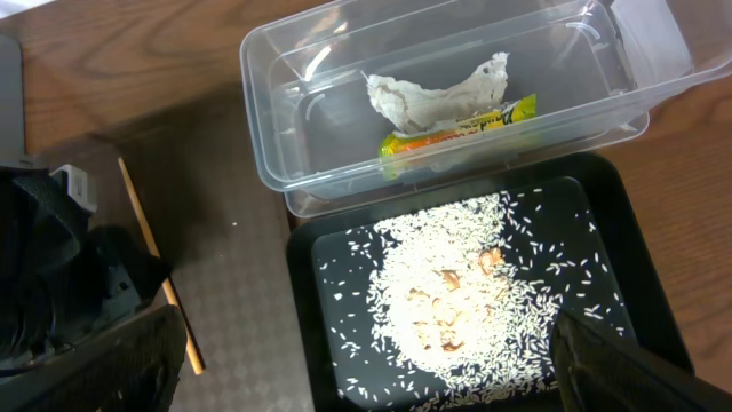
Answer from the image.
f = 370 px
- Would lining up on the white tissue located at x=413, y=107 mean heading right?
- Yes
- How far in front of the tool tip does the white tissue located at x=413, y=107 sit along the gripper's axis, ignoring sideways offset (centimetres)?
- Approx. 26.5 cm
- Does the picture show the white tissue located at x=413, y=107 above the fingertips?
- Yes
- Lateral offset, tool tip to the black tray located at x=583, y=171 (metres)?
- Right by 0.185 m
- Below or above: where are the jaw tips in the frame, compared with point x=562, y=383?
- Above
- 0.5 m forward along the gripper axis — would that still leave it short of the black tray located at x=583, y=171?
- No
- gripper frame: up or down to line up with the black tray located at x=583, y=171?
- Down
